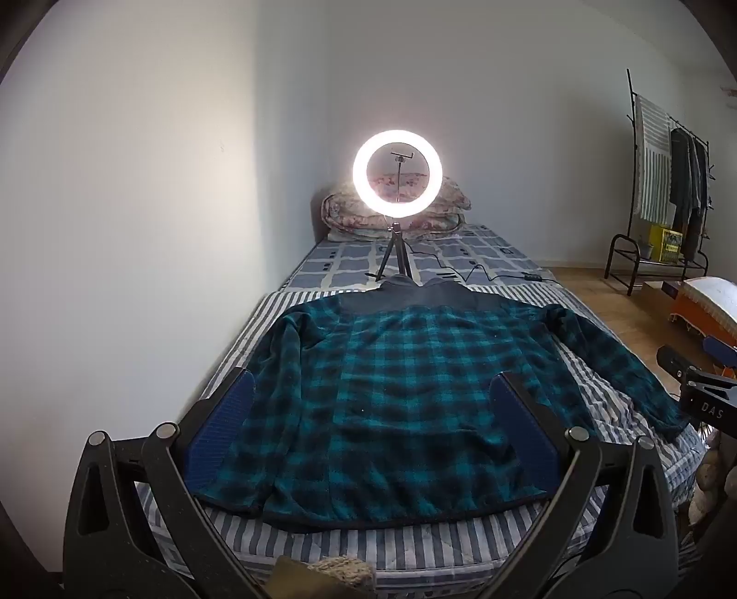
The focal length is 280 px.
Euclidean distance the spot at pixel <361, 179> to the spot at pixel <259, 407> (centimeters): 72.0
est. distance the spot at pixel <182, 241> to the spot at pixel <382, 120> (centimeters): 172.4
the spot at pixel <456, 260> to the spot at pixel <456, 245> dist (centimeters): 22.9
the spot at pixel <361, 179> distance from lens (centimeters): 85.7
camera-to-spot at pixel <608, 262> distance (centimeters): 190.2
